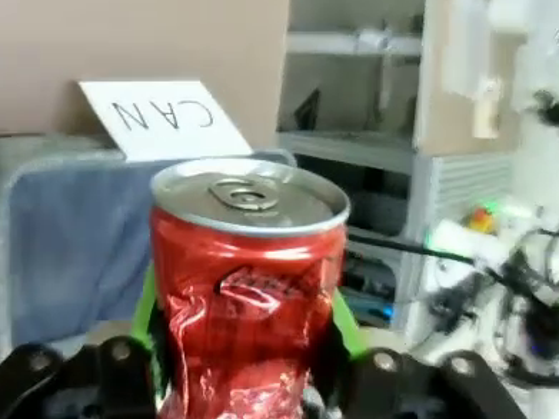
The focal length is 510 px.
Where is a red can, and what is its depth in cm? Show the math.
Position in the image: (249, 232)
Opposite edges: (163, 313), (330, 313)
Apparent size = 330 - 163 = 167 px
Real size ≈ 4.1 cm
Distance from the camera = focal length × real size / apparent size = 510 × 4.1 / 167 = 12.5 cm
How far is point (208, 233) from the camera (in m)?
0.12
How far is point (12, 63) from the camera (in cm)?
35.4
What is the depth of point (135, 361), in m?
0.10
